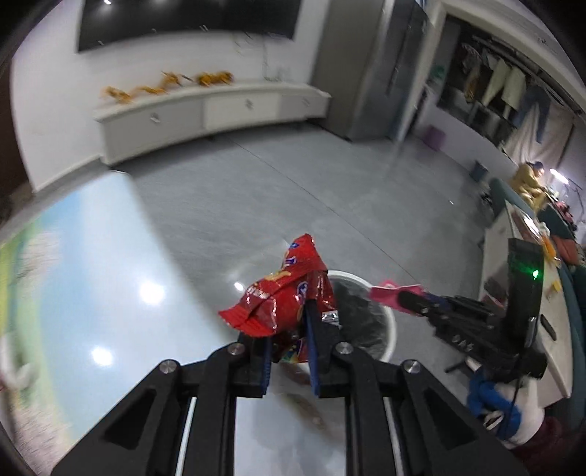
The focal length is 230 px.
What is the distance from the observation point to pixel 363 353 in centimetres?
7.5

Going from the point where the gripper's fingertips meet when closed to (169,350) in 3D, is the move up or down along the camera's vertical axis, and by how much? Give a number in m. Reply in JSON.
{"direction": "down", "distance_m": 0.052}

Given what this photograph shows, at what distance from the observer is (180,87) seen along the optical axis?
3.327ft

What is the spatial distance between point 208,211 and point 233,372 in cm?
94.4

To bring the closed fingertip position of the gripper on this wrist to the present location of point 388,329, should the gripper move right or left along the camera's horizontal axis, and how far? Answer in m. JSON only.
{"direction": "right", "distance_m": 0.210}

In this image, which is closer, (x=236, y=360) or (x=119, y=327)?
(x=236, y=360)

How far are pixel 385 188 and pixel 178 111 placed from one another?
138.8cm

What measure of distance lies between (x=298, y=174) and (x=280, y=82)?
39.32 inches

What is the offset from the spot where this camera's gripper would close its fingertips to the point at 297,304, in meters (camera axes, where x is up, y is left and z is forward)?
(0.010, -0.004, -0.037)

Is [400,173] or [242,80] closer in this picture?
[242,80]

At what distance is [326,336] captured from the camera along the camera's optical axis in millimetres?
88

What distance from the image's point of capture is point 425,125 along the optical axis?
2.850 meters

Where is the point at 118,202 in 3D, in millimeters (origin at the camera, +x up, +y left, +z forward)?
(63, 244, 247)

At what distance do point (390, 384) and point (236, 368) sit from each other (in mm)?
55

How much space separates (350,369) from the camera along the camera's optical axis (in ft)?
0.227

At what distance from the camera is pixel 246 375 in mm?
69

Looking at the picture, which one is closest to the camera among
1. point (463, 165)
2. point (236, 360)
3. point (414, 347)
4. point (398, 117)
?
point (236, 360)

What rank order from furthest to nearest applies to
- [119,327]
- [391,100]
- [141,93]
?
[391,100] → [141,93] → [119,327]

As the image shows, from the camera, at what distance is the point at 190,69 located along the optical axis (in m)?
1.014

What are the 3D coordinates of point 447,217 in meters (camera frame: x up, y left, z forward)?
(0.223, -1.176, 1.378)

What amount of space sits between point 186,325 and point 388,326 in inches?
16.03

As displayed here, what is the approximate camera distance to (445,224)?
130.0 centimetres

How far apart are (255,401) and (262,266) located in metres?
0.659

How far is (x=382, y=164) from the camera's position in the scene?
1678 mm

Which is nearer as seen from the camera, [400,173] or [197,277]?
[197,277]

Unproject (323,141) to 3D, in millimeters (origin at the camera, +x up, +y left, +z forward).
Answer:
(889, -280, 1731)

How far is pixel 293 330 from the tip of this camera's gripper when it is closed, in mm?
28
